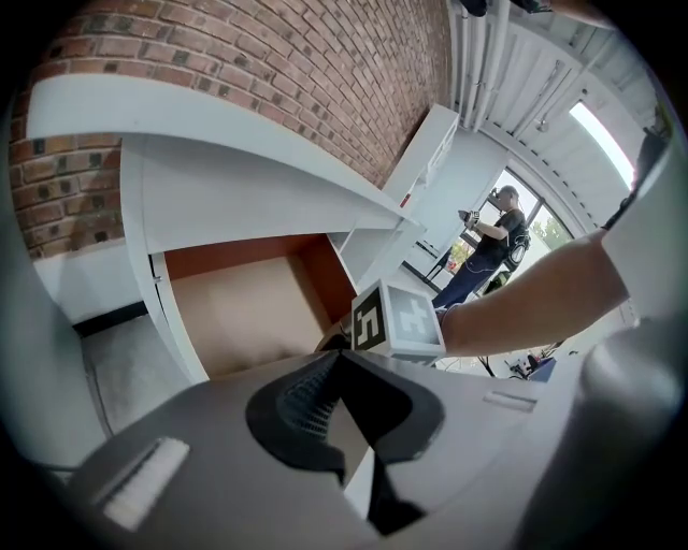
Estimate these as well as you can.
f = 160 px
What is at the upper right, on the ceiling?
It is a long, bright light or skylight.
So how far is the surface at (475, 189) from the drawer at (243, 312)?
325.8 cm
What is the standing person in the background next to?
A bright window or glass door.
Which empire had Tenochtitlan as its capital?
The Aztec Empire.
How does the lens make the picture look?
Strongly curved, like a fisheye, with dark corners.
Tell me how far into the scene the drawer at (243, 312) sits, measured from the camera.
22.8 cm
